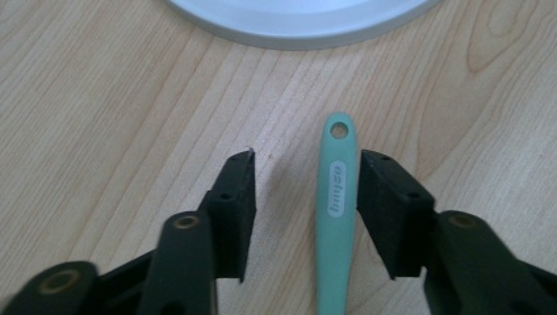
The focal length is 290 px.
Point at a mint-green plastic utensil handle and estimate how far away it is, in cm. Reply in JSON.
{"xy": [335, 217], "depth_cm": 12.4}
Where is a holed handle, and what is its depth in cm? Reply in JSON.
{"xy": [336, 197], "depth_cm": 12.4}
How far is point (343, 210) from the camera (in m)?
0.124
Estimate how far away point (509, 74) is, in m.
0.129
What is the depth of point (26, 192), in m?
0.150
